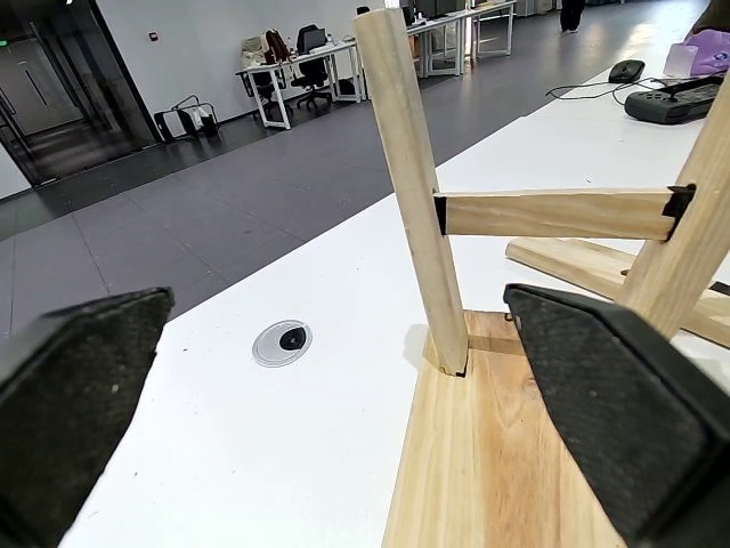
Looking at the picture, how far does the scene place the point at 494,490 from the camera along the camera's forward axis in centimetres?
19.1

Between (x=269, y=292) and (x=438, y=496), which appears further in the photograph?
(x=269, y=292)

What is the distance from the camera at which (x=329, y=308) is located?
394 millimetres

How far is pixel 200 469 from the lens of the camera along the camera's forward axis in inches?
10.31

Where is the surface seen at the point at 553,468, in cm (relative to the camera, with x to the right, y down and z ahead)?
(10.8, 10.0, 19.4)

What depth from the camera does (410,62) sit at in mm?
178

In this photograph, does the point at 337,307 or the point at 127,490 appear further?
the point at 337,307

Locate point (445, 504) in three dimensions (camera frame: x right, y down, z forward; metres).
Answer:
(0.046, 0.117, 0.190)

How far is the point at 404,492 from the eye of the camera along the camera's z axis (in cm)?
19.9

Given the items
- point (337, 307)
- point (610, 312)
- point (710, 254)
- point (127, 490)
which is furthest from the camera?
point (337, 307)

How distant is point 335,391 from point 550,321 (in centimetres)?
24.3

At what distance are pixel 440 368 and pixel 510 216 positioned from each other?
0.125 meters

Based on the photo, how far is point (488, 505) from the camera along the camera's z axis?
0.186m

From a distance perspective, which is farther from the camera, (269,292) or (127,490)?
(269,292)

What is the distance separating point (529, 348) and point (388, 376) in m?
0.222

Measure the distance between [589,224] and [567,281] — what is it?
0.613ft

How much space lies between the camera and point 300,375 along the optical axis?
0.322m

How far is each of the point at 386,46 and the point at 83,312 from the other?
159 mm

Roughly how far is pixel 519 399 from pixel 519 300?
0.169 metres

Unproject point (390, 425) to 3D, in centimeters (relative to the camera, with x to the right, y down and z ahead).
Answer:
(2.1, 10.1, 25.9)

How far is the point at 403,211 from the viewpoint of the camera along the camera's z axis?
199 millimetres

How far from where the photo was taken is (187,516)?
0.235 meters

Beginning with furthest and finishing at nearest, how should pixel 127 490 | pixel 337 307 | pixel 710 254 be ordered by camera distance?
1. pixel 337 307
2. pixel 127 490
3. pixel 710 254
